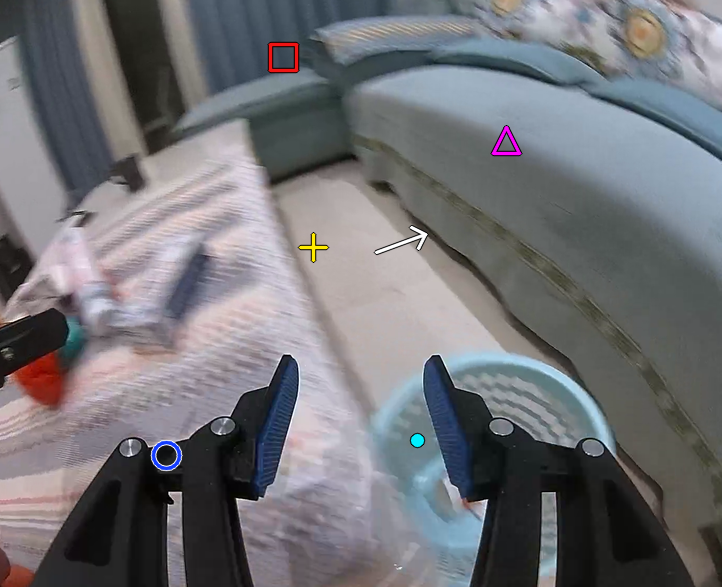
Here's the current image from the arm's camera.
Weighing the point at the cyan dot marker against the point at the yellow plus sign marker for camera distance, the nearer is the point at the cyan dot marker.
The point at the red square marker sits 180.7 centimeters from the camera.
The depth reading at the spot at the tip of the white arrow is 96.2 centimeters.
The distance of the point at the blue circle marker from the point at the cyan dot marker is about 39.2 centimeters.
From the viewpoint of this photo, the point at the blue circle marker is 6.4 centimeters away.
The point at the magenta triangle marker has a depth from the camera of 47.8 centimeters.
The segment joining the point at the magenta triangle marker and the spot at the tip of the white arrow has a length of 49.6 centimeters.
